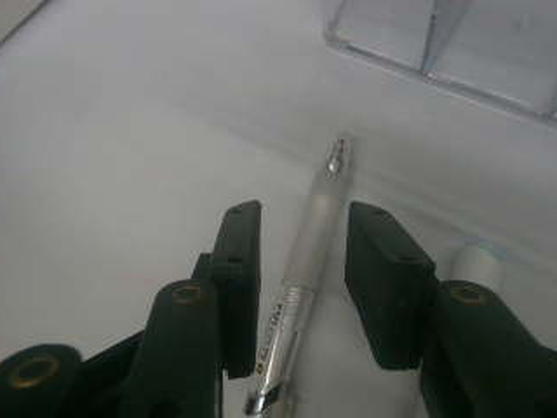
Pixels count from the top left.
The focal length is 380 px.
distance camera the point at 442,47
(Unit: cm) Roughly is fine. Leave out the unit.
14

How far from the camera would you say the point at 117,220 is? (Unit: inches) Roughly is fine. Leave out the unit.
6

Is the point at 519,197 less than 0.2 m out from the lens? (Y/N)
Y

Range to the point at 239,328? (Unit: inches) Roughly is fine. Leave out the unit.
3

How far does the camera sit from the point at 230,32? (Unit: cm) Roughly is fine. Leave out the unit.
16

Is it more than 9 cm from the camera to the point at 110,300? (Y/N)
Y

